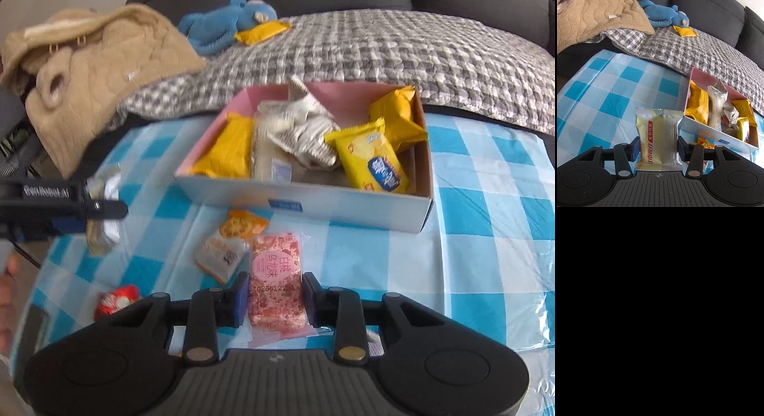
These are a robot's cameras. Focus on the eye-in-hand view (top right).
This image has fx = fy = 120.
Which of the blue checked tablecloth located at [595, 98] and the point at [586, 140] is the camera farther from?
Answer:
The blue checked tablecloth located at [595, 98] is further away.
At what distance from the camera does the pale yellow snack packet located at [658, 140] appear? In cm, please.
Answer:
13.6 cm.
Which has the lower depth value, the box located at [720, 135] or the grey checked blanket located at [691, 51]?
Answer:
It looks like the box is nearer.
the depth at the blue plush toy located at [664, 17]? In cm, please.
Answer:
It's about 50.3 cm away.
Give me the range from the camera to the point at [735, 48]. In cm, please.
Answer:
The camera is 72.8 cm from the point at [735, 48].
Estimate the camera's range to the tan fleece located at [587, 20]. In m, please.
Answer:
It's 0.330 m away.
